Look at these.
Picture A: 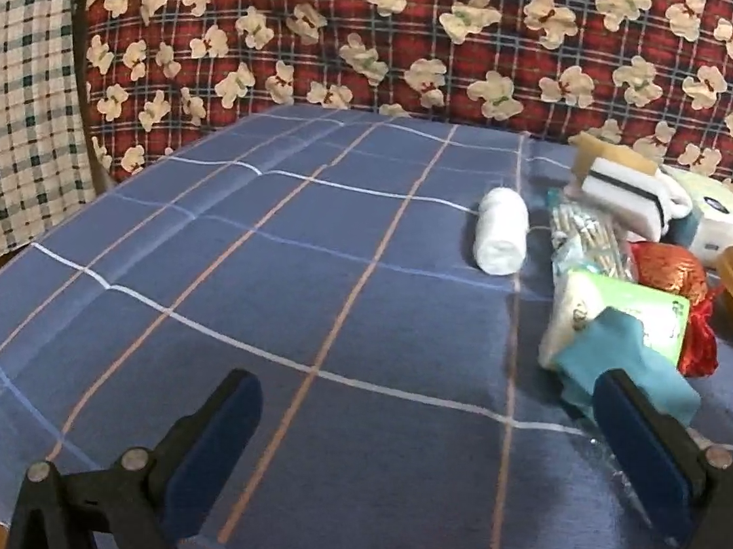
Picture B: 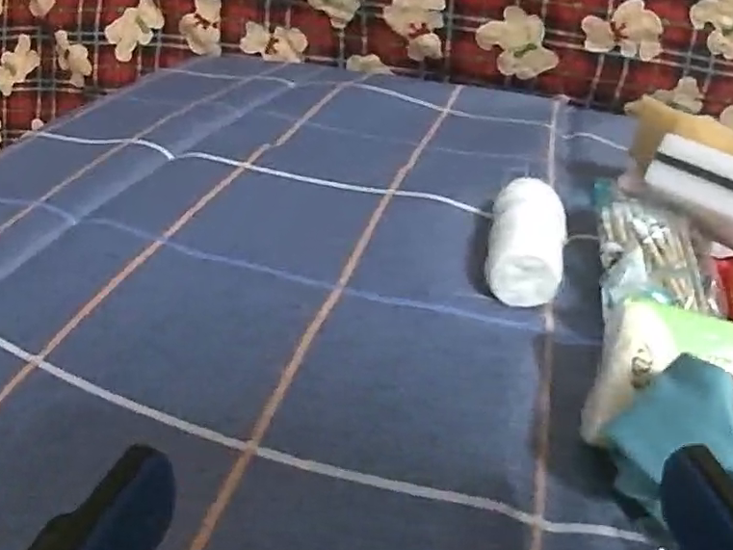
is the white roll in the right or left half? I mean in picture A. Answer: right
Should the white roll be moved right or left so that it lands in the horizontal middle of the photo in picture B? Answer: left
